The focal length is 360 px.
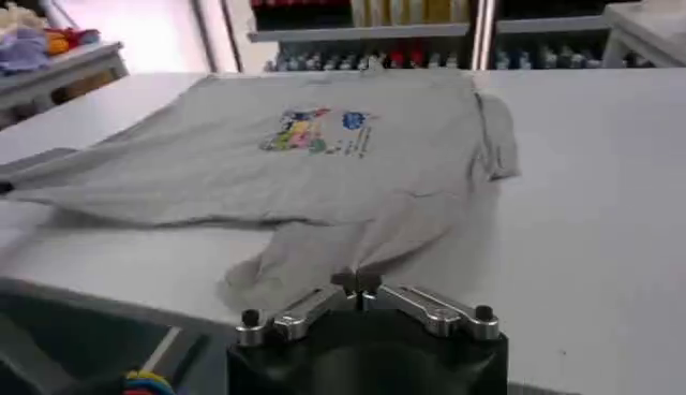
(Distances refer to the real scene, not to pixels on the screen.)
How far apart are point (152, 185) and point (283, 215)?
188 mm

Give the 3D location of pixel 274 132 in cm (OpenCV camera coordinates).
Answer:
(-10.6, -10.5, 52.2)

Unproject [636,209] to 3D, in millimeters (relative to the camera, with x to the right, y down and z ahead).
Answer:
(269, 5, 326)

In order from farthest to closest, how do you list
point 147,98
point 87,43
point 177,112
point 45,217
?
point 87,43 → point 147,98 → point 177,112 → point 45,217

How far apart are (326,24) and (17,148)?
1.131 m

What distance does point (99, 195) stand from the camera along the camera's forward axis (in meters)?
0.404

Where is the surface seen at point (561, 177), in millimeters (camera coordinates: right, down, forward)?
(228, -28, 376)

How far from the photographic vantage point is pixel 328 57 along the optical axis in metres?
1.592

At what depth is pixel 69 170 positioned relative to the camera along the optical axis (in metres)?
0.448

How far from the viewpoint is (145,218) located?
379mm

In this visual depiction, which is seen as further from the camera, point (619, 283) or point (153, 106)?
point (153, 106)

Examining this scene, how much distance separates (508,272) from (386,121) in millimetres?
298

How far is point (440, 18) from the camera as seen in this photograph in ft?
4.212

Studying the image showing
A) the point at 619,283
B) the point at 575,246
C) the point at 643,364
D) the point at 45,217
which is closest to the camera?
the point at 643,364

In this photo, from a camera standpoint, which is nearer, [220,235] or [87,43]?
[220,235]

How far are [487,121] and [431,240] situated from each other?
256 millimetres

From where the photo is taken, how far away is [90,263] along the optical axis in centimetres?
33.6

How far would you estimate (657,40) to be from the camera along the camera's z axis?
0.753 metres

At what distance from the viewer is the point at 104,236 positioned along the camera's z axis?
1.207ft

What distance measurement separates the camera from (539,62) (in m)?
1.291

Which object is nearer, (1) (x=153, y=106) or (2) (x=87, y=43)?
(1) (x=153, y=106)

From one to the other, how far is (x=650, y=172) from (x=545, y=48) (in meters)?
1.194

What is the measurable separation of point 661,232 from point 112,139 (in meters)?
0.699
